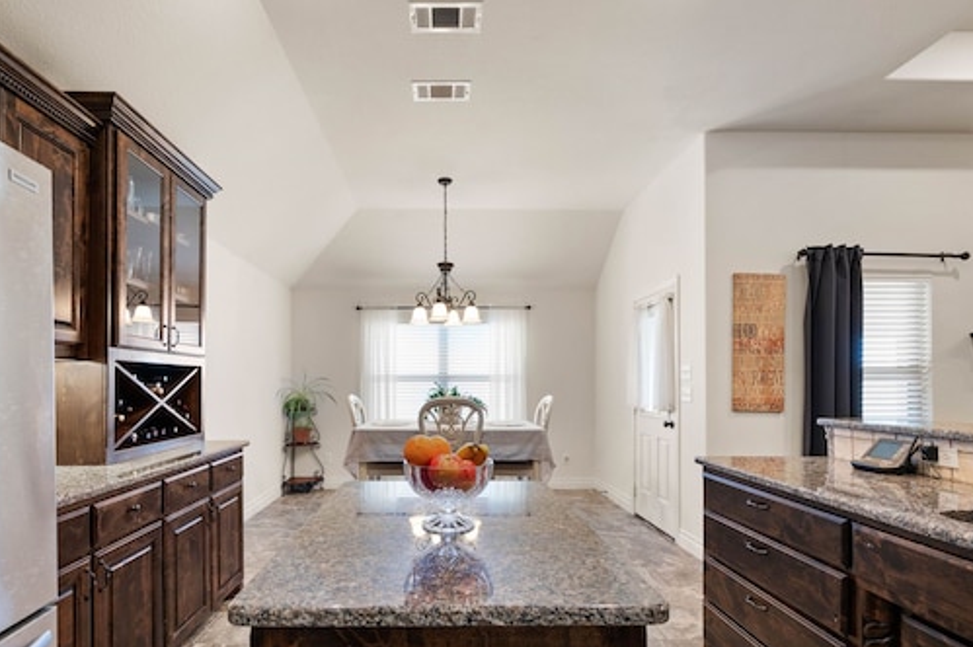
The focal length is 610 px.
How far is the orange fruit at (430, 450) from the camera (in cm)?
131.2
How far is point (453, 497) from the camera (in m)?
1.31
